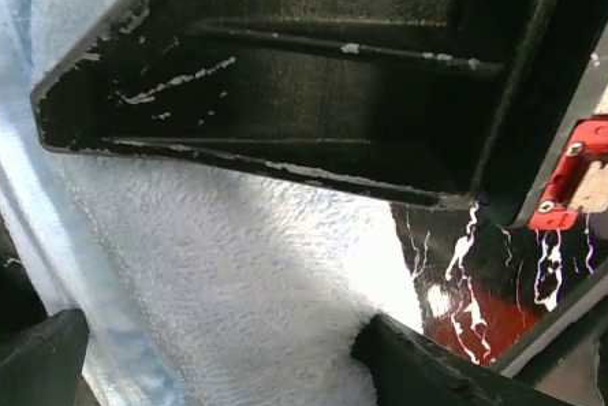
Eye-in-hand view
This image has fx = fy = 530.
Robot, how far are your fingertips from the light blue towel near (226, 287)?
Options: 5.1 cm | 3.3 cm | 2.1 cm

3.3 cm

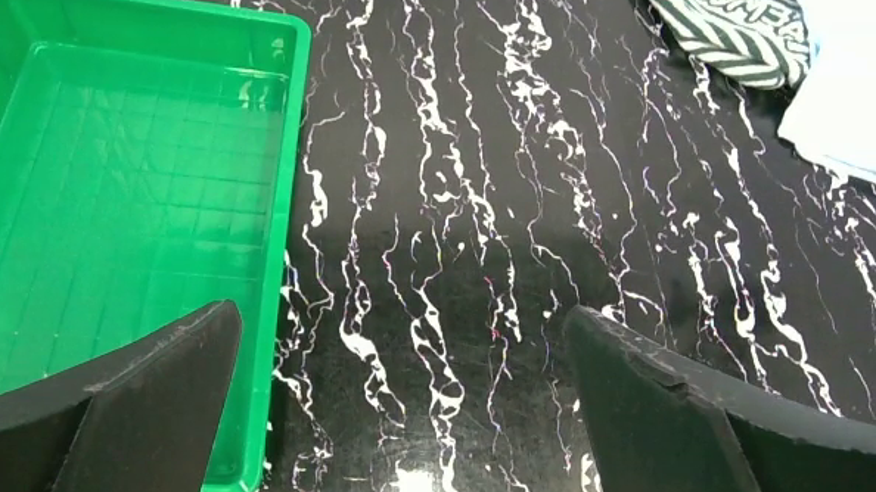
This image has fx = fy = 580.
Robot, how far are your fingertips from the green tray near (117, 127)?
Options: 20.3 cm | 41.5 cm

41.5 cm

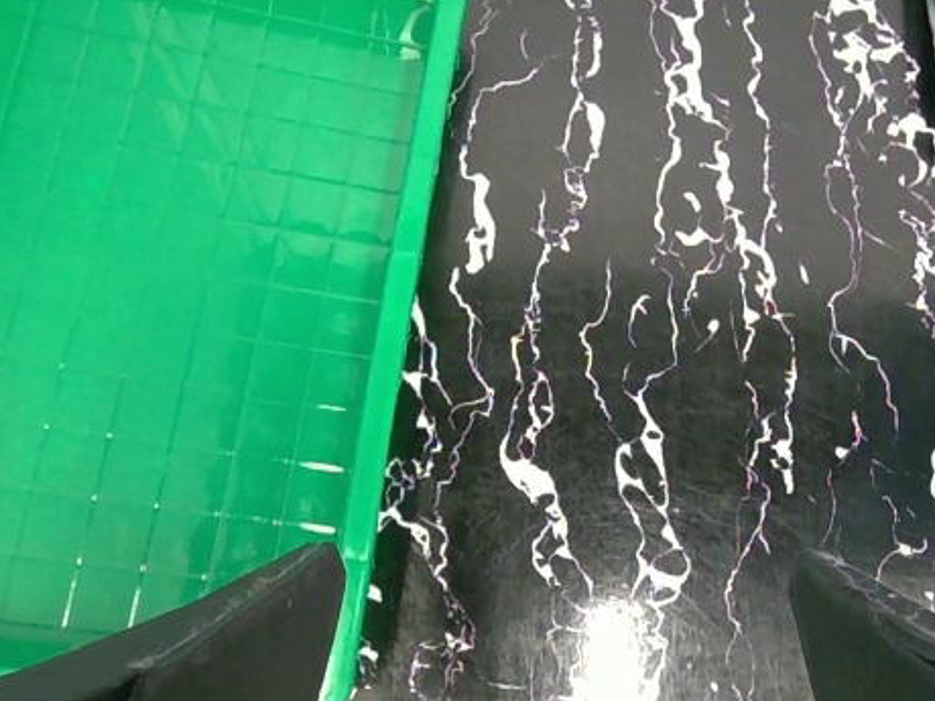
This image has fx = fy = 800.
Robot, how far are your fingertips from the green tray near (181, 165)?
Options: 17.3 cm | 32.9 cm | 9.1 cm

32.9 cm

